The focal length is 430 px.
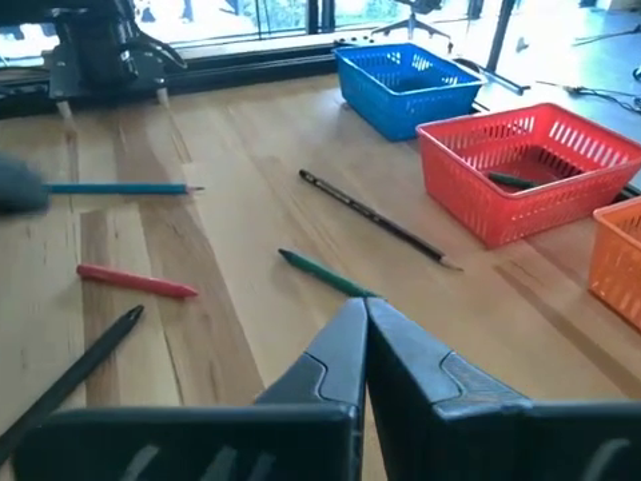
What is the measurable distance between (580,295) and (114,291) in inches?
12.35

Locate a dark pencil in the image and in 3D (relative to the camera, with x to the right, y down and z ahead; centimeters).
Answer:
(370, 215), at (4.1, -2.0, 35.1)

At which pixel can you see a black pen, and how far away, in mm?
(60, 388), 228 mm

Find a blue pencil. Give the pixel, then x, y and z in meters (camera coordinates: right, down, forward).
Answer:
(120, 190), at (-0.171, -0.043, 0.372)

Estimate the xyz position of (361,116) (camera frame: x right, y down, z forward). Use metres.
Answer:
(0.047, -0.143, 0.500)

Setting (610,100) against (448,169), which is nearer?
(448,169)

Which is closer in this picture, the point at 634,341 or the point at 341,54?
the point at 634,341

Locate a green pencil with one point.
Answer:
(326, 273)

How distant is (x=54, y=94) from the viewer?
1.558 feet

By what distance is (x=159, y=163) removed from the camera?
0.411m

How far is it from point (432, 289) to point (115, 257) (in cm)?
22.4

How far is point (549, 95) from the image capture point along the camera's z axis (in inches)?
105.95

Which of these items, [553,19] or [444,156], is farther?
[553,19]

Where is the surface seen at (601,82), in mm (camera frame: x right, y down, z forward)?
(1919, -1080, 2901)

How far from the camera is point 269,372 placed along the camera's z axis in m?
0.243

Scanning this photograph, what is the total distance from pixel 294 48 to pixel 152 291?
0.476 metres

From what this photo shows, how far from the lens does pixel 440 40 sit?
10.865ft

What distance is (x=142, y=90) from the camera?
51.0cm

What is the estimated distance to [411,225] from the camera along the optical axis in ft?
1.142

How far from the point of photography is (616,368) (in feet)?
0.817

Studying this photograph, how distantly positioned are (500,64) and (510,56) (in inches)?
8.93

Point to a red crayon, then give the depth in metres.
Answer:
(138, 279), 0.285 metres
